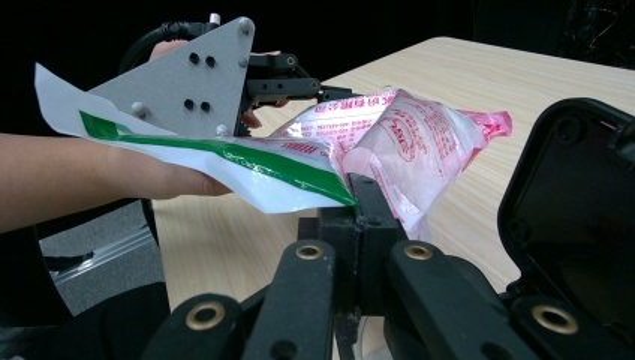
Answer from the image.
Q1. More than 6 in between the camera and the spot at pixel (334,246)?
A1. no

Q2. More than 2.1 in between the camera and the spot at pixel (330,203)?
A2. yes

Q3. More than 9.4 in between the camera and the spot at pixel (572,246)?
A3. no

